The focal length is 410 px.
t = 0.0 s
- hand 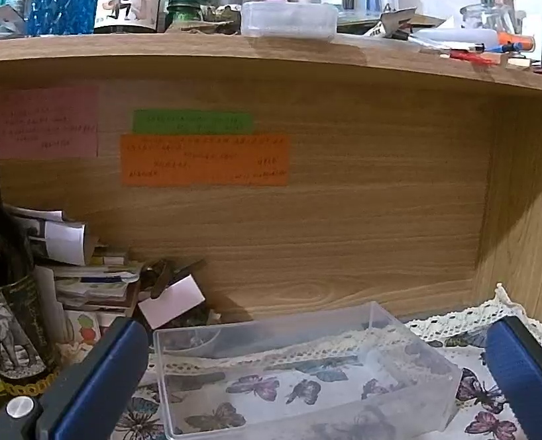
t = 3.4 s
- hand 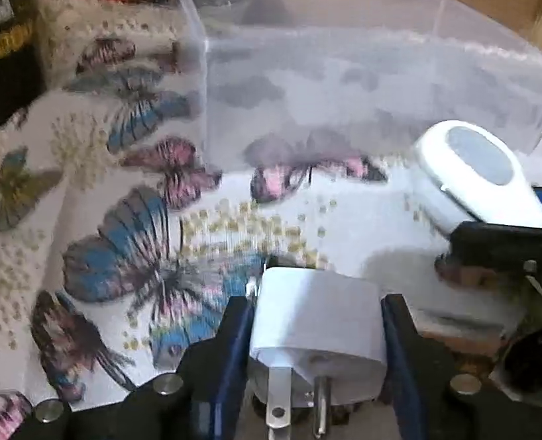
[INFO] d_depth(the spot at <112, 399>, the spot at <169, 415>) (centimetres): 5
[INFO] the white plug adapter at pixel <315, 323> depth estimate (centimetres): 11
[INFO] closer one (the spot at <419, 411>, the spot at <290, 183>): spot at <419, 411>
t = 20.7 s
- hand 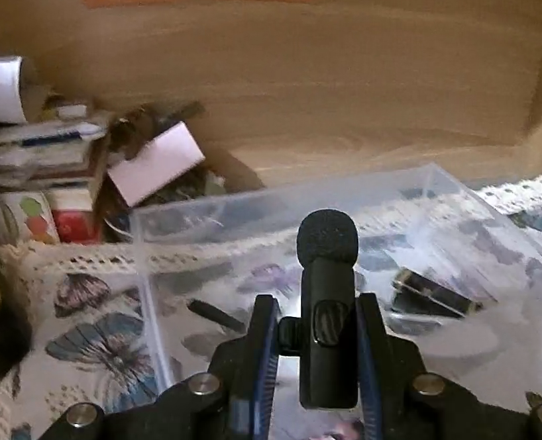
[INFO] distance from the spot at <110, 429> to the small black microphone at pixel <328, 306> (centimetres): 7
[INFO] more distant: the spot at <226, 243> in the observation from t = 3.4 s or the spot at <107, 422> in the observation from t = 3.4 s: spot at <226, 243> in the observation from t = 3.4 s
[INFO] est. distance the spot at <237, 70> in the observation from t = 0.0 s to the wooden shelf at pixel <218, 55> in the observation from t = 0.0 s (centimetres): 9
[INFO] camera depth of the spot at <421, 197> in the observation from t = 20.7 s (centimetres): 36
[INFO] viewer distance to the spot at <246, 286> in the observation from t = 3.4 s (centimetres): 16
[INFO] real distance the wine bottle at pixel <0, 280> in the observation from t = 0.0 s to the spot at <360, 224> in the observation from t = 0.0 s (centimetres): 44
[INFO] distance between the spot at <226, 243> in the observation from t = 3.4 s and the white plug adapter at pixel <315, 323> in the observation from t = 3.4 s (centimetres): 8
